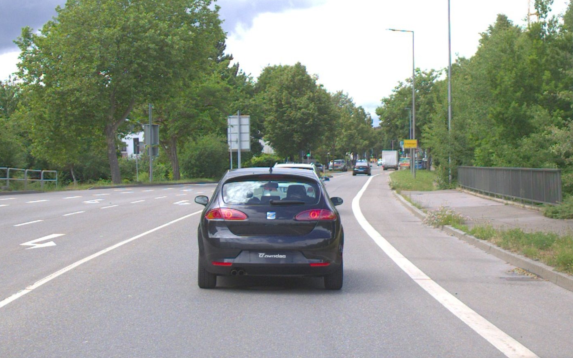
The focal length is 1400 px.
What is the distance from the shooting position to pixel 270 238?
15563 millimetres

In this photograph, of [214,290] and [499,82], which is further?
[499,82]

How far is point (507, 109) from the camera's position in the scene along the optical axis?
190 ft

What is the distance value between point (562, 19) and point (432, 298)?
46115mm

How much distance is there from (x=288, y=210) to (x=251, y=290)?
3.62 ft

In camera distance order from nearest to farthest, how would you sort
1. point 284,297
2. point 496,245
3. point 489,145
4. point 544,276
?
point 284,297 → point 544,276 → point 496,245 → point 489,145

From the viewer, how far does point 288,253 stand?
51.0ft

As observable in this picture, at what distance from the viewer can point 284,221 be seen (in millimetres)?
15527

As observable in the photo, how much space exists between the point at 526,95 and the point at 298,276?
1754 inches

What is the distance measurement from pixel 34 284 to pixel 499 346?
6.73 meters

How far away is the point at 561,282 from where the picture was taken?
1753 cm

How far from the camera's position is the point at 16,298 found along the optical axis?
1459cm

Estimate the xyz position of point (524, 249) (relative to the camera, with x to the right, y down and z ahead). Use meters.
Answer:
(3.70, 1.09, 21.87)

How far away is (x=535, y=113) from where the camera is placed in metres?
57.5

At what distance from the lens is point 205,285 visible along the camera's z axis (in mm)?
16629

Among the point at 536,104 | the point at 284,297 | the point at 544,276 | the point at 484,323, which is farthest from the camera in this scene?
the point at 536,104

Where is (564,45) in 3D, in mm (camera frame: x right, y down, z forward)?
(11761, -5602, 59702)

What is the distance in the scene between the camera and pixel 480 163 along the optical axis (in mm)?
58439

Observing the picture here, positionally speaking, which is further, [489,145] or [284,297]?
[489,145]

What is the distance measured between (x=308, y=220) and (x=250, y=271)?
862mm

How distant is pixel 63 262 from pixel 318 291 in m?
5.05

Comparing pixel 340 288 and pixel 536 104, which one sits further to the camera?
pixel 536 104

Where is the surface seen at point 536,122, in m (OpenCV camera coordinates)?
(10.27, -2.29, 57.93)
